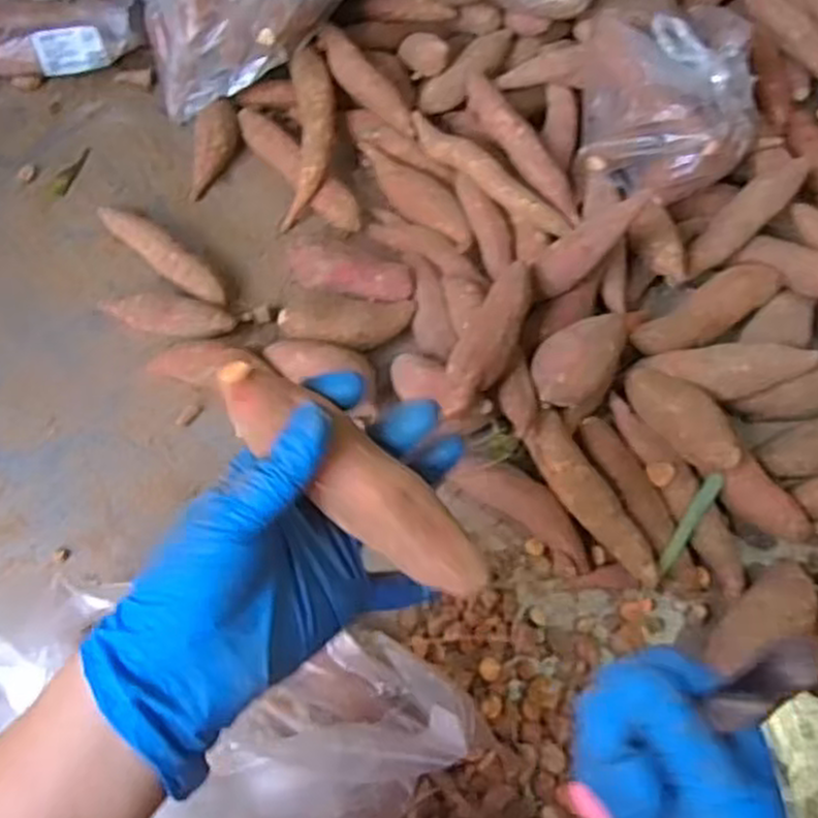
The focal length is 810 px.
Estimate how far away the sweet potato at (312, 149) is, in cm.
67.6
